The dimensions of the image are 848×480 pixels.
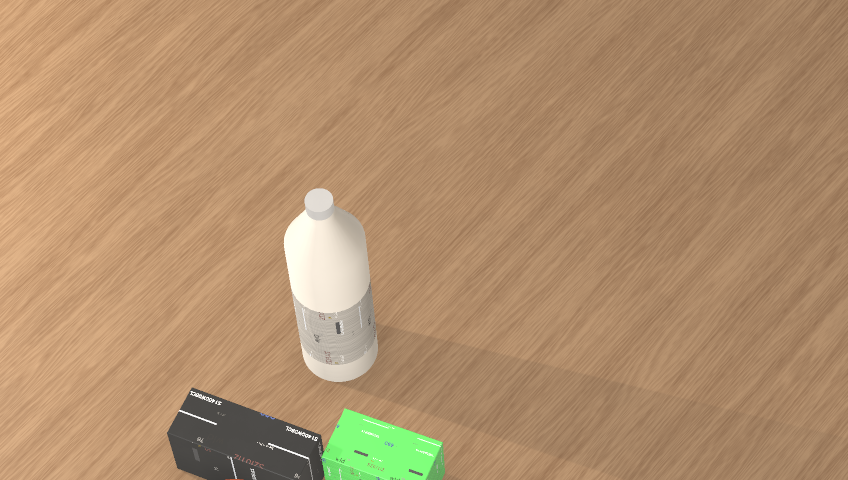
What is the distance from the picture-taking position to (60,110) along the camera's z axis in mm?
2722

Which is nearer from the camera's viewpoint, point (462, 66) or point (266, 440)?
point (266, 440)

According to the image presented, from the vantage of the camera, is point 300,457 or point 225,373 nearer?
point 300,457

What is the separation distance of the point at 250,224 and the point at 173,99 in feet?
0.713

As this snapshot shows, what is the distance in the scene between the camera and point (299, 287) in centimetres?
234.3

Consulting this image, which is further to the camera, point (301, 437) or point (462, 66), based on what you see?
point (462, 66)

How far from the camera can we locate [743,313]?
99.38 inches

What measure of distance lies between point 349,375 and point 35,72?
2.007 ft

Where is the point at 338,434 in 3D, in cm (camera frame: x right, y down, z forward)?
(-9.4, 21.3, 237.4)

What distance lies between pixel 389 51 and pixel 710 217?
18.40 inches

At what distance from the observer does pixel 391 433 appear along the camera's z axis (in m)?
2.373

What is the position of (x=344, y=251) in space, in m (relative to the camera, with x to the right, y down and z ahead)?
(-0.084, 0.012, 2.295)

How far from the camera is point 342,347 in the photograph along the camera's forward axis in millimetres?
2431

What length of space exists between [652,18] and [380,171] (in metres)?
0.413

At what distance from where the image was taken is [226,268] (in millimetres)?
2586

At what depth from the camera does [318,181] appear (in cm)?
264.8

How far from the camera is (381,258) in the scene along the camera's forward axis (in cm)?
258.5
